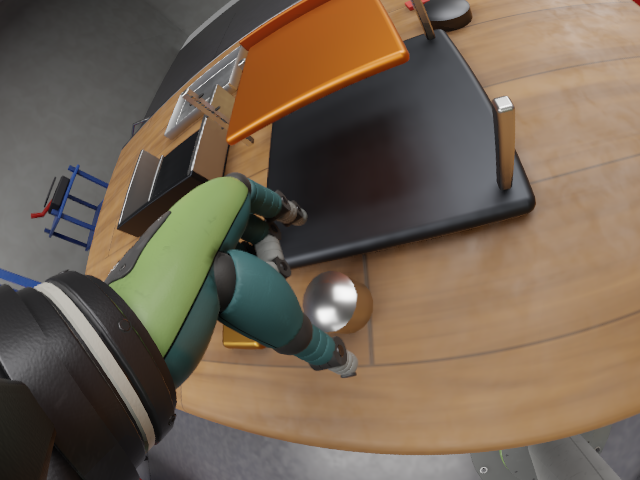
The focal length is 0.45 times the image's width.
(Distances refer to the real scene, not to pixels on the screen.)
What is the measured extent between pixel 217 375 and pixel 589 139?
1.608 feet

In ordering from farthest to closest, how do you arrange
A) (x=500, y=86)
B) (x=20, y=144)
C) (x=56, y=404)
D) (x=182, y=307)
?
1. (x=20, y=144)
2. (x=500, y=86)
3. (x=182, y=307)
4. (x=56, y=404)

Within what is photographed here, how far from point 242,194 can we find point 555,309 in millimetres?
230

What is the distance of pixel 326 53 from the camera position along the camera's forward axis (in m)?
0.18

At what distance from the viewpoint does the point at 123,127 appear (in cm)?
425.6

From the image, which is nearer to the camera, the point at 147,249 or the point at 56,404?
the point at 56,404

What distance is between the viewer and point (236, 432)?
1264 mm

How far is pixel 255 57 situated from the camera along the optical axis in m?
0.24

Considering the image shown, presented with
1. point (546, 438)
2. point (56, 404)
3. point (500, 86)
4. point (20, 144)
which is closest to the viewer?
point (56, 404)

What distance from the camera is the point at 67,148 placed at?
127.35 inches

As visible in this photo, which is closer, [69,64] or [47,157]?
[47,157]

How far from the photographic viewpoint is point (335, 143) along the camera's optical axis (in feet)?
1.01

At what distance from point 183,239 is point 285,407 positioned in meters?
0.24

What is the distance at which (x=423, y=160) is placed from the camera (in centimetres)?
24.3

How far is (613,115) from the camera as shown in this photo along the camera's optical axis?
6.27 inches

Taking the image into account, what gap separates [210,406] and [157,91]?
672.7cm

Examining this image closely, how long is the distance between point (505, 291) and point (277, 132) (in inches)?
13.05

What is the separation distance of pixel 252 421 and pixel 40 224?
15.398 feet

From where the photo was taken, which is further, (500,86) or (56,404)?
(500,86)

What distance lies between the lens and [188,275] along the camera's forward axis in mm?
80

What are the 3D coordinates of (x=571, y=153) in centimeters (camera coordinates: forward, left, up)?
(18.4, -23.0, 7.9)

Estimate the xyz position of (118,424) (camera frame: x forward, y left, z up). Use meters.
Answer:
(0.042, 0.043, -0.040)

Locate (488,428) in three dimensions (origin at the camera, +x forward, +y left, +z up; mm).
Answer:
(161, -130, -145)
